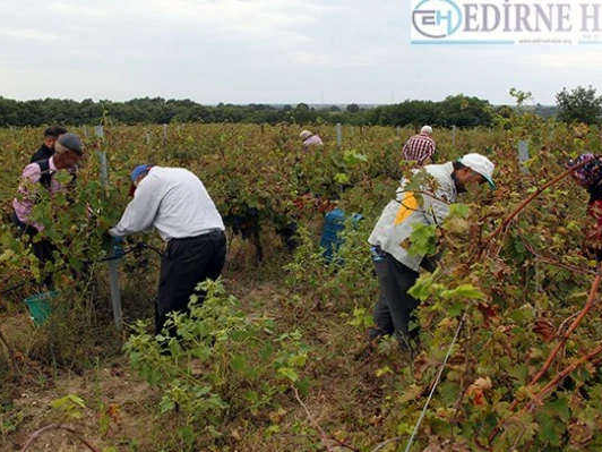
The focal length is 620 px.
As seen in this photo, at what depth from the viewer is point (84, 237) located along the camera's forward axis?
4.40m

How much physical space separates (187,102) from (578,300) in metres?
31.5

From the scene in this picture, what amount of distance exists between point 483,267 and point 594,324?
0.61 m

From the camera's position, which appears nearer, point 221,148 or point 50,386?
point 50,386

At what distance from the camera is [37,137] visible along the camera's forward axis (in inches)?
512

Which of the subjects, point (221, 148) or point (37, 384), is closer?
point (37, 384)

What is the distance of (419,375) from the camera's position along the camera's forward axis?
5.62 feet

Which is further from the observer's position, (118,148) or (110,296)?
(118,148)

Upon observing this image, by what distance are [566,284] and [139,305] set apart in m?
3.61

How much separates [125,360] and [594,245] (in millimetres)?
3363

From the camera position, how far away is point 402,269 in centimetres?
376

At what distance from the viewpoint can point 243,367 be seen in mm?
3438

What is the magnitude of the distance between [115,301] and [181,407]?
1734 mm

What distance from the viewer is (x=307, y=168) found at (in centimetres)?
765

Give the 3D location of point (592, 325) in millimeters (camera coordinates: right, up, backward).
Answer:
(926, -316, -1965)

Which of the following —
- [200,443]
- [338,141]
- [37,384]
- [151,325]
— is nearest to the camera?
[200,443]

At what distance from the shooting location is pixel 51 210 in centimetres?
422

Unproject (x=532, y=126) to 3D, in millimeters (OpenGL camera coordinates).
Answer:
(1947, 838, -5202)

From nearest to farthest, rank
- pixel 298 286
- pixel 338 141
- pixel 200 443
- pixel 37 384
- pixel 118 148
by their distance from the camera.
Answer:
pixel 200 443 → pixel 37 384 → pixel 298 286 → pixel 118 148 → pixel 338 141

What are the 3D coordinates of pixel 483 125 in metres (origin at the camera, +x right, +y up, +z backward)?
(6.54, 3.60, -22.12)

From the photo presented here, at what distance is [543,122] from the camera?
5.39m

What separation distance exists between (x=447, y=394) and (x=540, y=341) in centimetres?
35

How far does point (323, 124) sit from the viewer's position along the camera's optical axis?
20315 mm
